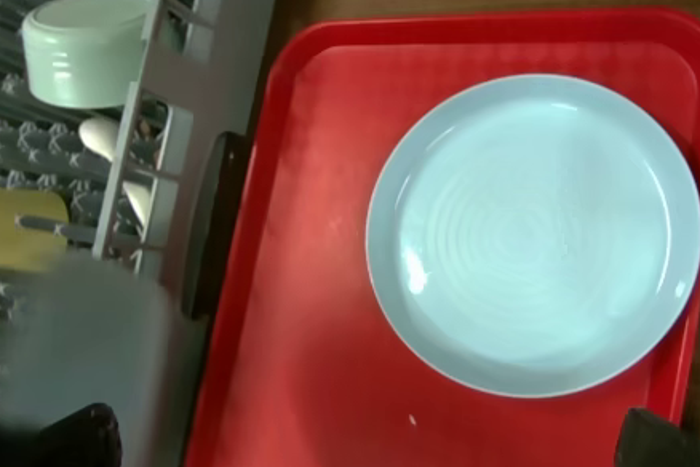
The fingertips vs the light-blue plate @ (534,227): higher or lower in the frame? lower
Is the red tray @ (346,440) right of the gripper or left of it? left
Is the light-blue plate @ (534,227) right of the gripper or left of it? right
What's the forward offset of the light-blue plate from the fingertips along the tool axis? around 211 mm
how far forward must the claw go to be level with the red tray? around 184 mm
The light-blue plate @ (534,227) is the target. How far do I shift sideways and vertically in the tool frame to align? 97 mm to the right, 50 mm down
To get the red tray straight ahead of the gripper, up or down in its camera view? down
